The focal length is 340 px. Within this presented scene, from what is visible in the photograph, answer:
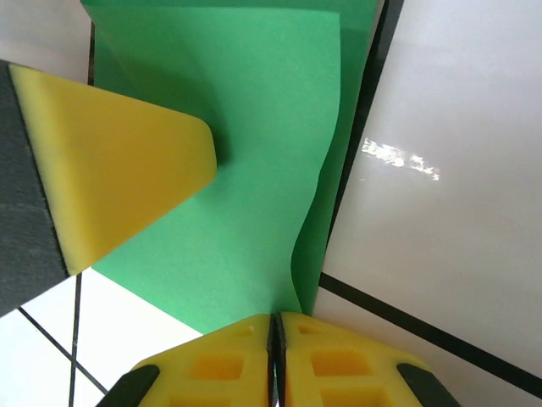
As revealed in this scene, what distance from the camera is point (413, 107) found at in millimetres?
68

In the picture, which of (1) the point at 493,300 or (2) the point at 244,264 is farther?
(2) the point at 244,264

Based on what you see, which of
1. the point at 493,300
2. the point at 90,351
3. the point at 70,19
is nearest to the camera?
the point at 493,300

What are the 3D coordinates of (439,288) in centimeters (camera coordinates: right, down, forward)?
(3.6, 1.7, 7.1)

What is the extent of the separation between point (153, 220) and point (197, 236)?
0.105 feet

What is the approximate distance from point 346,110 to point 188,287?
0.07 m

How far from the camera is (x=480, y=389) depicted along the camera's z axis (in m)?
0.07

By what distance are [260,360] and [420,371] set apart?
2.9 cm

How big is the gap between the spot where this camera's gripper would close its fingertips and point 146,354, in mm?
66

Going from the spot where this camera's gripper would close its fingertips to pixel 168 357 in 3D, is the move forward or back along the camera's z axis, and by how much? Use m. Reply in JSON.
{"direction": "back", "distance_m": 0.027}

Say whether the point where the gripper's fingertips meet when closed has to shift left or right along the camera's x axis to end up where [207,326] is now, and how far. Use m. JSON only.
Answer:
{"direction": "left", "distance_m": 0.022}

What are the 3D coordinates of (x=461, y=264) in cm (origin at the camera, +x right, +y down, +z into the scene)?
(3.9, 1.2, 6.8)

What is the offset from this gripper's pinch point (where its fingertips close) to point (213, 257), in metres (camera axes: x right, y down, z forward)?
(-0.019, -0.020, 0.005)

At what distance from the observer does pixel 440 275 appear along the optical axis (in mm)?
71

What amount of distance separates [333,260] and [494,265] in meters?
0.03

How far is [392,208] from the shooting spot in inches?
2.90

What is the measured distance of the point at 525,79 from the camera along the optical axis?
5.8 cm

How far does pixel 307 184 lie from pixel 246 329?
37 mm

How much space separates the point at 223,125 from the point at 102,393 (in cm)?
14.1

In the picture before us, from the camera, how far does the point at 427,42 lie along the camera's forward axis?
65 mm

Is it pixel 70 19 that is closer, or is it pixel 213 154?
pixel 213 154

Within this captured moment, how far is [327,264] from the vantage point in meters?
0.08

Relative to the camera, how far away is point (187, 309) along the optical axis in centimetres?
11.0

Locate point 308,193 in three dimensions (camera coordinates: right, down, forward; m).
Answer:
(0.009, -0.003, 0.080)

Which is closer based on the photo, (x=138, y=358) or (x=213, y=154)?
(x=213, y=154)

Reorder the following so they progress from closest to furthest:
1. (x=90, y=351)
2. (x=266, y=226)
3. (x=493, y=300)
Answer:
(x=493, y=300) < (x=266, y=226) < (x=90, y=351)

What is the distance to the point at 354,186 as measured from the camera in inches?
3.03
